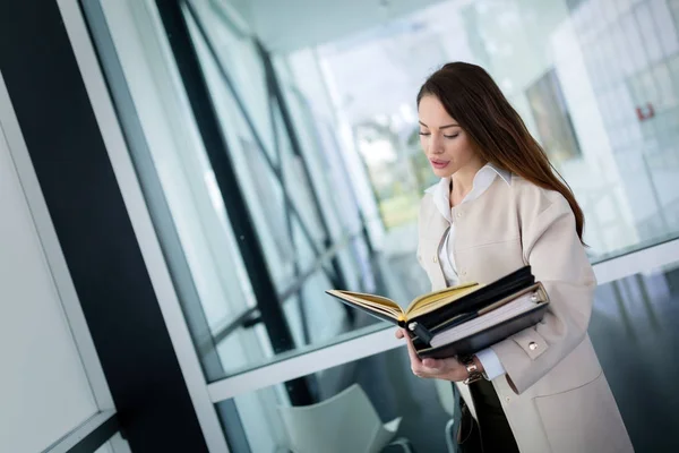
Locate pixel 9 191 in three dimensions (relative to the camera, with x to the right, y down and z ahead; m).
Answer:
(-1.13, -0.12, 2.25)

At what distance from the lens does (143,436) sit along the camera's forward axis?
2.43m

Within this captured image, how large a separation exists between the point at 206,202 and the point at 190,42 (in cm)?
60

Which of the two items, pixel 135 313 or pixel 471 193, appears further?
pixel 135 313

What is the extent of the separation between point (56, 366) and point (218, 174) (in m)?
0.87

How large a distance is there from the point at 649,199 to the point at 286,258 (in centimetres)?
132

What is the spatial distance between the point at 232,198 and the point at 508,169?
3.91 feet

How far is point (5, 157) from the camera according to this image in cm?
231

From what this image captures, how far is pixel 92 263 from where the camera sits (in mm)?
2383

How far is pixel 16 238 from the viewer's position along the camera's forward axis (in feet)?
7.21

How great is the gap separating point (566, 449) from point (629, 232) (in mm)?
1001

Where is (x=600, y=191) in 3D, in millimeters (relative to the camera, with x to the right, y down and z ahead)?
(922, -122, 2334)

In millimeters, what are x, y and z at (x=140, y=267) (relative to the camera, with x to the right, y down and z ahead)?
(-717, 149, 2383)

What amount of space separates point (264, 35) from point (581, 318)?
62.2 inches

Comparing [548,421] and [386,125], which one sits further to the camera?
[386,125]

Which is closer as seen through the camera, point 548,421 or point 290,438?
point 548,421

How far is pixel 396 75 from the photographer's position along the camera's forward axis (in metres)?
2.43

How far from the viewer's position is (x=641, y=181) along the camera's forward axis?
232cm

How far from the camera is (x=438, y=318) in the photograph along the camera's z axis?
52.1 inches

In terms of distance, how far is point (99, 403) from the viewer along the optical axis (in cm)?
240

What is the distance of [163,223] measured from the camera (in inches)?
95.5
